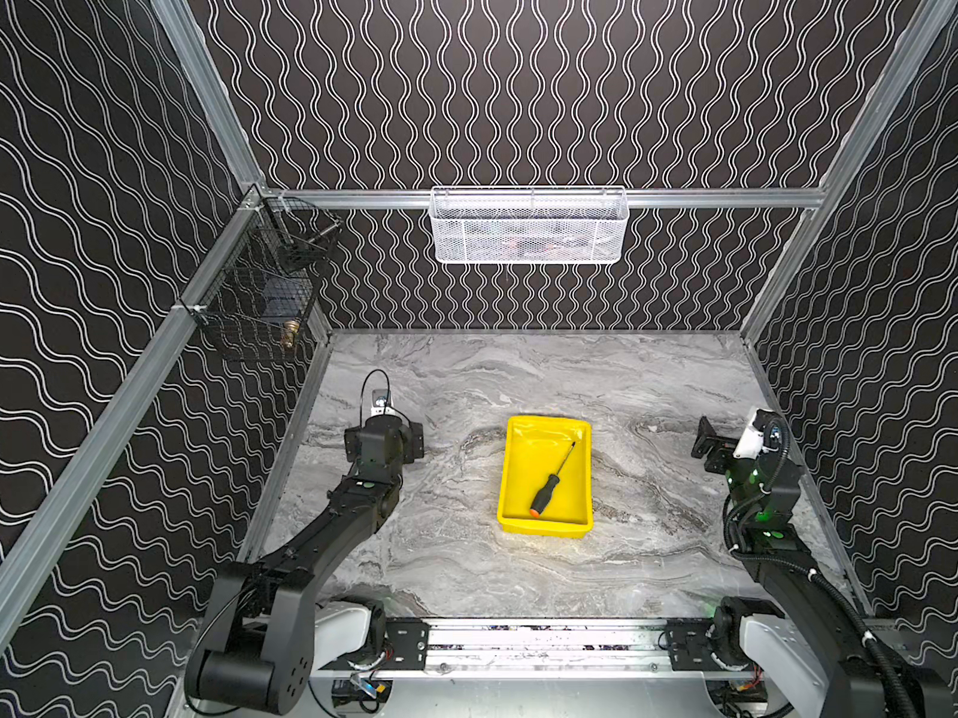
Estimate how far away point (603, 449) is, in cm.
100.5
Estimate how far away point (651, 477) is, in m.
0.96
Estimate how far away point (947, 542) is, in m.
0.68
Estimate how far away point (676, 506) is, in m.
0.92
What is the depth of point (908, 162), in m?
0.77
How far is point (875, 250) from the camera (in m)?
0.83
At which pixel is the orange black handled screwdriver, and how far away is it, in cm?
(540, 501), 89.4 cm
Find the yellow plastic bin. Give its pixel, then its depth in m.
(536, 448), 1.005 m
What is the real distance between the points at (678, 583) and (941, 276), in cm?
66.0
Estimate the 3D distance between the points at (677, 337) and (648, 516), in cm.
53.7
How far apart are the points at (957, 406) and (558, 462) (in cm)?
66.3
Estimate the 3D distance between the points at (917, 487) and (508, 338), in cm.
87.9
